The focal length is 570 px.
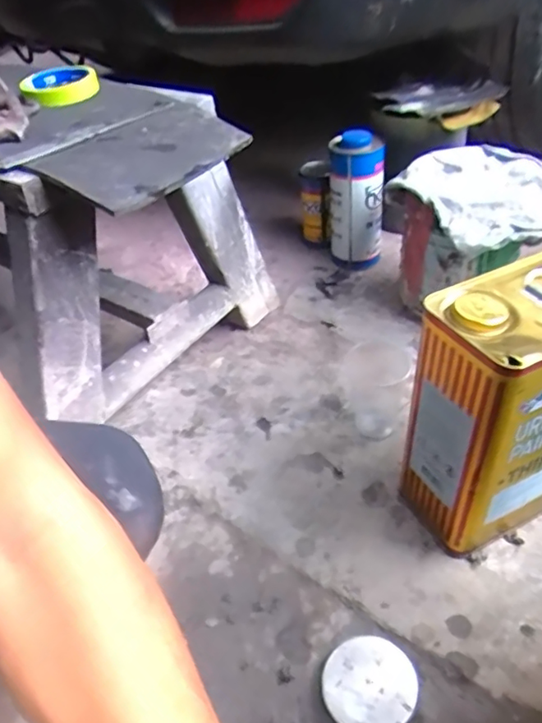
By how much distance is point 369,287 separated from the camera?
922 millimetres

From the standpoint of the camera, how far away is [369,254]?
94.4 cm

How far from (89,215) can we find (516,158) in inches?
22.09

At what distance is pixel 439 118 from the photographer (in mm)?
871

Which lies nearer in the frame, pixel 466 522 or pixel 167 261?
pixel 466 522

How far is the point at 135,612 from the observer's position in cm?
28.6

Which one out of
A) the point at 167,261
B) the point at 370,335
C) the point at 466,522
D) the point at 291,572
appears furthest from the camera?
the point at 167,261

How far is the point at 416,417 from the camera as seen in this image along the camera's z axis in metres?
0.532

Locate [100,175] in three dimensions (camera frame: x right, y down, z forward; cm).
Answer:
(-15.0, -16.4, 50.2)

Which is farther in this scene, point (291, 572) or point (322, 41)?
point (322, 41)

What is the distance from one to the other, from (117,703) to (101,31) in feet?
2.909

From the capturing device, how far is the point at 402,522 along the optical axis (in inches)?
23.60

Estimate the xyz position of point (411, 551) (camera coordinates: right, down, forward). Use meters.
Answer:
(0.143, 0.193, 0.577)

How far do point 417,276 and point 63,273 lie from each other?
47.9cm

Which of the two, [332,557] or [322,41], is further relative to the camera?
[322,41]

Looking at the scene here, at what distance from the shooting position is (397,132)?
94.8 cm

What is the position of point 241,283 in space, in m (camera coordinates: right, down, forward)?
(-0.043, -0.113, 0.818)

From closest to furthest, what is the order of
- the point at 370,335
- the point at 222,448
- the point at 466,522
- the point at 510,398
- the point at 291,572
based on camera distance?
the point at 510,398, the point at 466,522, the point at 291,572, the point at 222,448, the point at 370,335

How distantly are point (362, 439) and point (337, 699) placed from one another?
0.292 meters

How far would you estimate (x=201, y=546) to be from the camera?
0.616 m

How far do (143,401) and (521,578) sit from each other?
1.622 ft

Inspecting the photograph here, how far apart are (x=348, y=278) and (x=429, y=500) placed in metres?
0.468

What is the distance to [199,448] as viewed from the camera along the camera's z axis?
703mm
